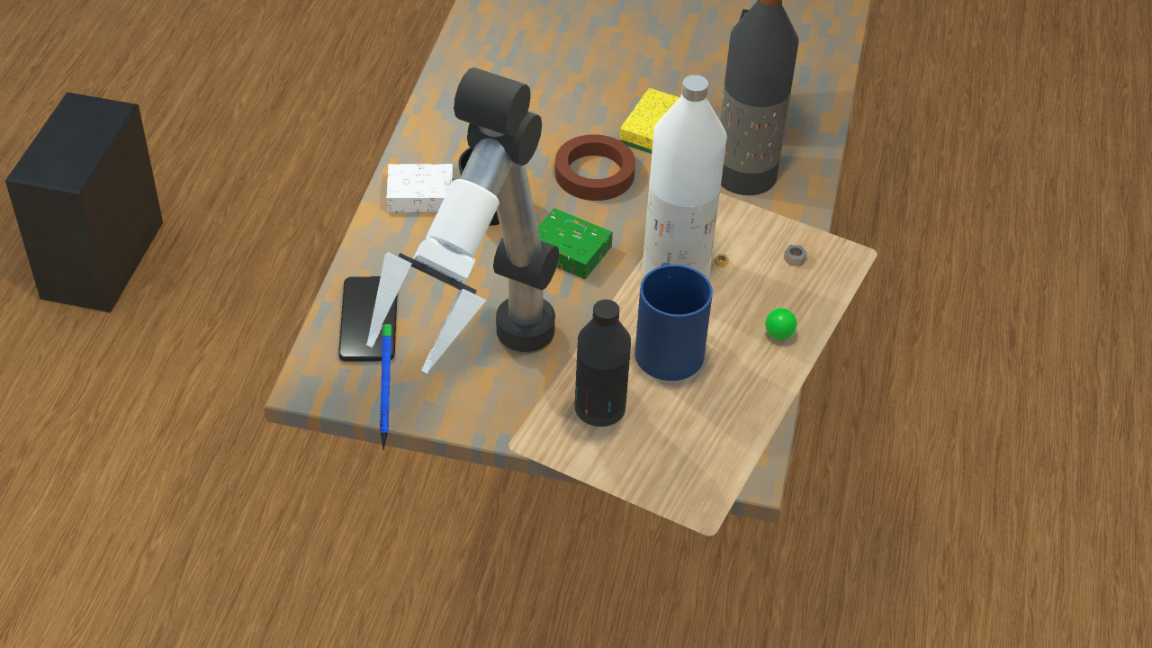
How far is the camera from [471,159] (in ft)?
5.686

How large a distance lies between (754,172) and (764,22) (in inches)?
9.16

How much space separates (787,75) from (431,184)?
1.614 feet

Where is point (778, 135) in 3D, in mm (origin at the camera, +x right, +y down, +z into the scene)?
(270, -251, 2205)

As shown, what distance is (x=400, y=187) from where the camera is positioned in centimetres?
221.4

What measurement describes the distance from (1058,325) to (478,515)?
120.8 cm

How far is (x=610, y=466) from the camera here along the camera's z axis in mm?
1936

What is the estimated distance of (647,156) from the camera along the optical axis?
2.314 m

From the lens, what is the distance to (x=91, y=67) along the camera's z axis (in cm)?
367.1

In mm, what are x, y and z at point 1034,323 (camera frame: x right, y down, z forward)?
(891, -1, 3220)

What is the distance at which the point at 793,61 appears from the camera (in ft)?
6.968

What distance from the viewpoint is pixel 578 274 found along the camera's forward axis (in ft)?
7.037

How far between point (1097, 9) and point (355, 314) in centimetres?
250.5

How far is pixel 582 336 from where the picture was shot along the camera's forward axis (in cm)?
190.0

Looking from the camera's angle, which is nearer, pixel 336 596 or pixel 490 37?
pixel 490 37

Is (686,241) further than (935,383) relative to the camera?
No

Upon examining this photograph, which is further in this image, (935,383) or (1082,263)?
(1082,263)
